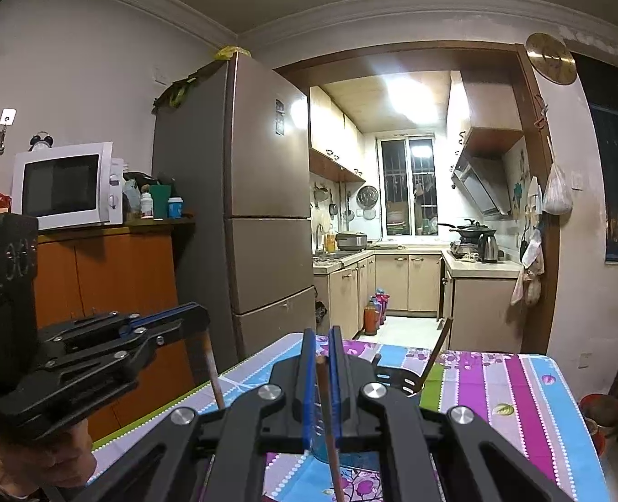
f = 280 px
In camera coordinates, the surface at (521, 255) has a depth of 1497 mm.
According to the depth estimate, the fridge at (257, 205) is 1069 mm from the camera.
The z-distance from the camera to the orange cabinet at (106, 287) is 732 mm.
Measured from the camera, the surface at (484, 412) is 365 mm away.
